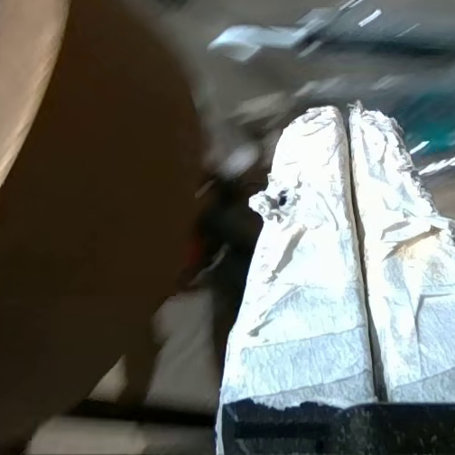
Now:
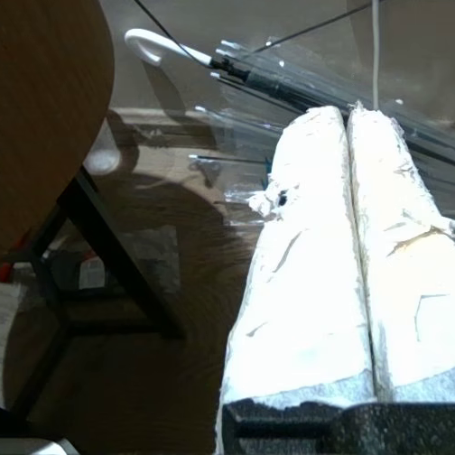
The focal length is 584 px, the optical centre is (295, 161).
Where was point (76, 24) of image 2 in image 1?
[152, 75]
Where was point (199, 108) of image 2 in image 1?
[309, 85]
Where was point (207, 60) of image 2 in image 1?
[300, 36]
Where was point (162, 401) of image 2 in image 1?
hidden
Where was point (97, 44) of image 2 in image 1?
[180, 82]
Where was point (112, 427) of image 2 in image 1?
hidden
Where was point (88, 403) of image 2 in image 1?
hidden
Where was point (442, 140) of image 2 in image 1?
out of view
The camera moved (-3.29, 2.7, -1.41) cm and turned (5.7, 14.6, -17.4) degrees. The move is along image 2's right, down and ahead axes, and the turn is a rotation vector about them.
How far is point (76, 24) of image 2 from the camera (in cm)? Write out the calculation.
Match in image 1: (152, 75)
Lens distortion: small
With the camera's turn undone = (152, 75) rotated by (-5.7, -14.6, 17.4) degrees = (13, 62)
Disparity in x = 13 − 76 = -63 px
Pixels from centre = 13 − 295 = -282 px
Depth = (focal length × move right − pixels from centre × move ahead) / disparity = (584 × (-3.29) − (-282) × (-1.41)) / (-63) = (-1921.36 − 397.62) / (-63) = -2318.98 / (-63) = 36.8 cm
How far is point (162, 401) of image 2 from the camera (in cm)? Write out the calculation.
Match in image 1: hidden, so can't triangulate
Depth by eye ≈ 74.8 cm
